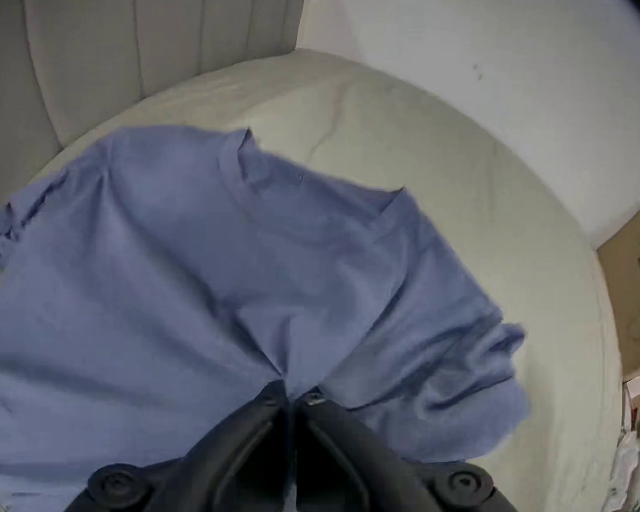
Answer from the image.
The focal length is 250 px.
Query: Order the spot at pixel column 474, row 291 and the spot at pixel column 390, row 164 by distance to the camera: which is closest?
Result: The spot at pixel column 474, row 291.
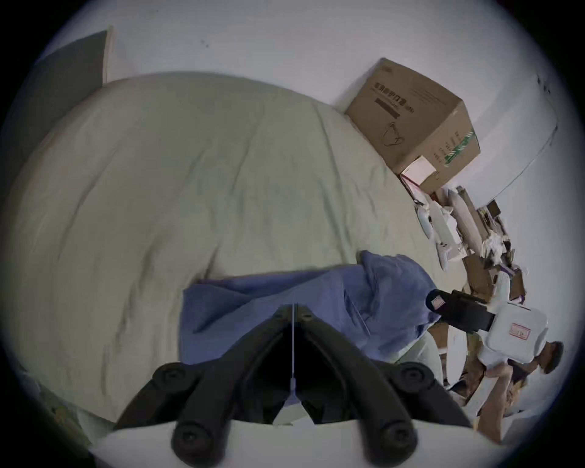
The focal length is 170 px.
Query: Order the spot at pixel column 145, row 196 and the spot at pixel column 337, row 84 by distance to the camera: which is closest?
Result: The spot at pixel column 145, row 196.
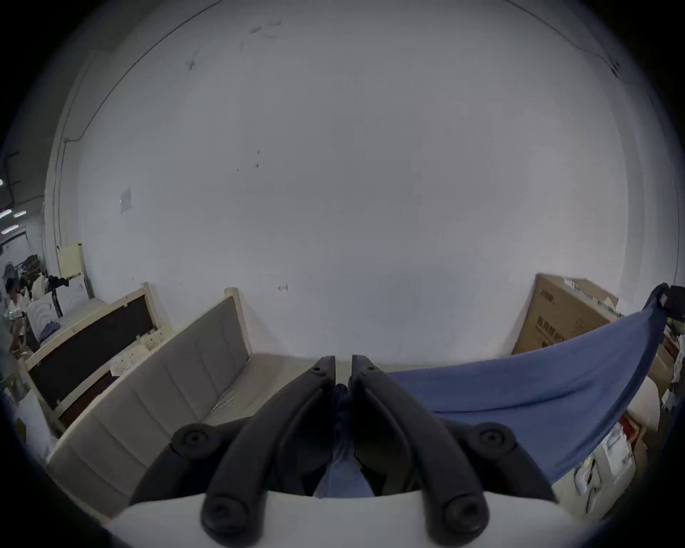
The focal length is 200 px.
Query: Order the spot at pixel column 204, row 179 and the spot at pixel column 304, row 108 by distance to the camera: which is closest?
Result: The spot at pixel column 304, row 108.
